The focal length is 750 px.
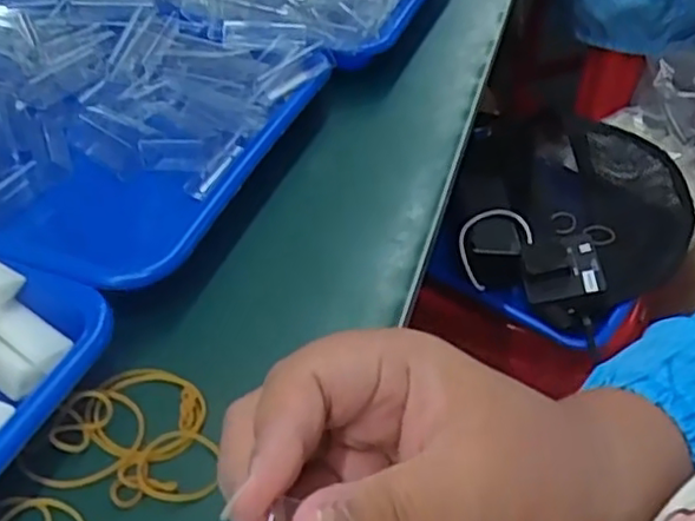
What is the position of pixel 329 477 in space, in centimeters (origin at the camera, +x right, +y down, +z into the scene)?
(-0.6, 7.1, 24.6)

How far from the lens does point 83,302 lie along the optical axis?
0.327 meters

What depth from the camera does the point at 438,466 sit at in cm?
21.7

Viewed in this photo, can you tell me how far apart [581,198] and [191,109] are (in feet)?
1.825

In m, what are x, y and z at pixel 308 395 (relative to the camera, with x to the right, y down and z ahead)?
(-0.011, 0.039, 0.220)

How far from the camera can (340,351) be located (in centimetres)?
23.3

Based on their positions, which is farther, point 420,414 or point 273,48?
point 273,48

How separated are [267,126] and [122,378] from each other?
0.588 ft

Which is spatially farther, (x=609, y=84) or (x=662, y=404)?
(x=609, y=84)

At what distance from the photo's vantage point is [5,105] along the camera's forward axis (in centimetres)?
42.5

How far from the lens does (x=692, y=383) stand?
293 mm

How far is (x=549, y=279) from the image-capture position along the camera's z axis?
0.708m

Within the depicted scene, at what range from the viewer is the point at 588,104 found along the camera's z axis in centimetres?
149.6

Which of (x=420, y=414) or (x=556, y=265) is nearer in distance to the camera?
(x=420, y=414)

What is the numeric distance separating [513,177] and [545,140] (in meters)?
0.069

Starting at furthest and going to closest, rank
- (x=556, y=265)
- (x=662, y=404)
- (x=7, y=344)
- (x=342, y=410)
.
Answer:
1. (x=556, y=265)
2. (x=7, y=344)
3. (x=662, y=404)
4. (x=342, y=410)

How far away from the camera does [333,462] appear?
0.246m

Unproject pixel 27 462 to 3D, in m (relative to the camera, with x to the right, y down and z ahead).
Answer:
(-0.125, 0.079, 0.294)

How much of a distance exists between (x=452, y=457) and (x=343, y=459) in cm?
4.0

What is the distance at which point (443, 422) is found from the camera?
23.1 centimetres

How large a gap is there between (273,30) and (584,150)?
517 mm

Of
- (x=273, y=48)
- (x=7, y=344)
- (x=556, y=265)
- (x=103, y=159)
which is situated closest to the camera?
(x=7, y=344)
